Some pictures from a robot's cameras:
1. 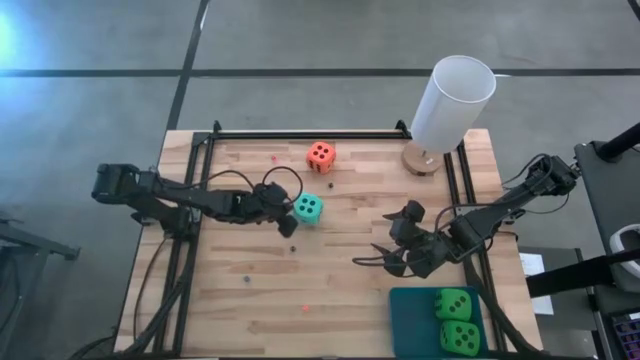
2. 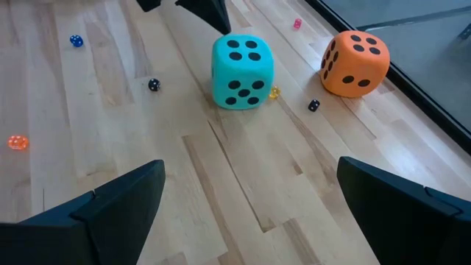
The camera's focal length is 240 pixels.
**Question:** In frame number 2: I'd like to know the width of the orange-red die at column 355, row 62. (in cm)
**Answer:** 10.1 centimeters.

